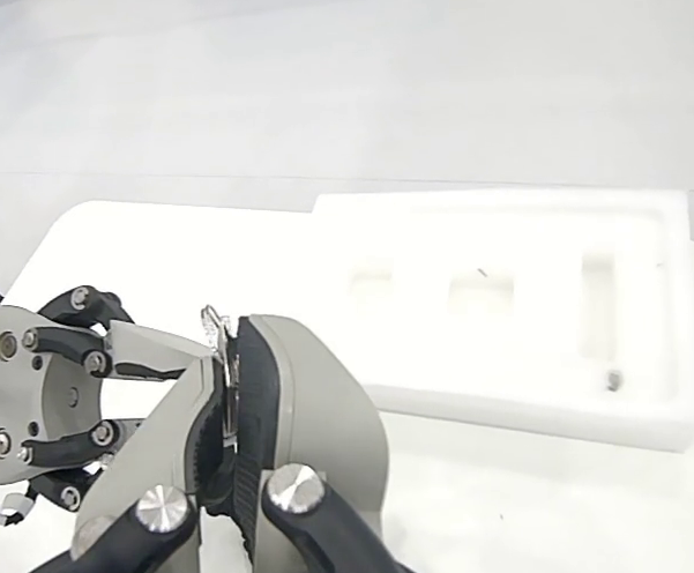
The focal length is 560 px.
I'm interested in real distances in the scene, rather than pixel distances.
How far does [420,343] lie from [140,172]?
5.313ft

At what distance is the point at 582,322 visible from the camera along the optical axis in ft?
1.460

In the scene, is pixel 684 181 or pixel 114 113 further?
pixel 114 113

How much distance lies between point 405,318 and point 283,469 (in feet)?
1.287

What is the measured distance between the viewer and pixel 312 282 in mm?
513

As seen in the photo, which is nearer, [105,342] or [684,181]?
[105,342]

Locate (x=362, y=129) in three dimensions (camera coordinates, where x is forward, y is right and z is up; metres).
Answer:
(1.673, 0.024, 0.442)

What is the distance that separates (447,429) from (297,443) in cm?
36.4

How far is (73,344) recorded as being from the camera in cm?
19.9

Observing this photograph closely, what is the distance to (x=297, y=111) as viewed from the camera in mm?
1805

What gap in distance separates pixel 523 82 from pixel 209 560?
1557 mm

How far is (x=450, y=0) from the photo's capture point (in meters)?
1.971

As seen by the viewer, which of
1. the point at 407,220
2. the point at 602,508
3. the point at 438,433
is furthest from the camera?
the point at 407,220

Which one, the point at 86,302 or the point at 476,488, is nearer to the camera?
the point at 86,302

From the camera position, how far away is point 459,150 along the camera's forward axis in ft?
5.028

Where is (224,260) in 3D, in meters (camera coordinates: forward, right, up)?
(0.598, -0.139, 0.027)

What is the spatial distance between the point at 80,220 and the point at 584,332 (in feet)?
1.982

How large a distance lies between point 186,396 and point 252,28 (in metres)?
2.346

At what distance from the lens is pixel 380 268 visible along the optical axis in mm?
512

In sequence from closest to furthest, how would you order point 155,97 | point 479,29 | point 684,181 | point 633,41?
point 684,181, point 633,41, point 479,29, point 155,97

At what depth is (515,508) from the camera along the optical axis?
1.301 feet

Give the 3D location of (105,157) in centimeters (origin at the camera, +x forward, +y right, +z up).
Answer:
(192.4, -87.9, 46.6)

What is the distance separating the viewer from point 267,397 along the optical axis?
10.3cm
